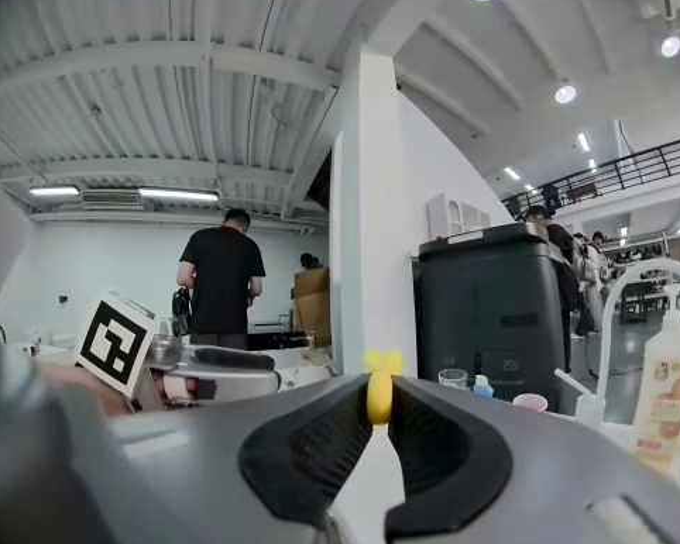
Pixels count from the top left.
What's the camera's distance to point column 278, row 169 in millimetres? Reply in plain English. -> 2775 mm, roughly.
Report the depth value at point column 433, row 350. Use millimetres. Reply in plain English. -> About 767 mm from the camera.
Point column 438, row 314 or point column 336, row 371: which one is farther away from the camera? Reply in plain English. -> Point column 336, row 371 sits farther back.
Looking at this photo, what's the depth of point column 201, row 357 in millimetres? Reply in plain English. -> 225 mm or so.
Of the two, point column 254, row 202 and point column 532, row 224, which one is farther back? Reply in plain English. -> My answer is point column 254, row 202.
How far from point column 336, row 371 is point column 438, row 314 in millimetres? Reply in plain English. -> roughly 544 mm
